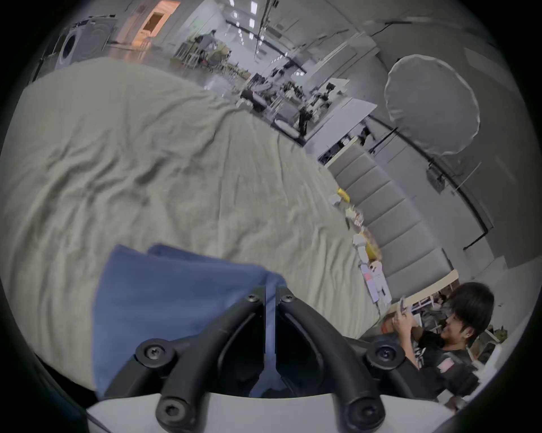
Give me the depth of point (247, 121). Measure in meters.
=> 0.684 meters
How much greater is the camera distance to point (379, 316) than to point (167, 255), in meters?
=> 0.270 meters
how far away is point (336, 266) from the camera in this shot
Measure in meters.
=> 0.416 meters
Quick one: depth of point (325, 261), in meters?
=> 0.390 meters
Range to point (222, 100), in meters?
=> 0.682 meters
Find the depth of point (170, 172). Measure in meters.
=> 0.230 meters
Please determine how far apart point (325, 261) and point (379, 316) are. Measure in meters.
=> 0.370 meters
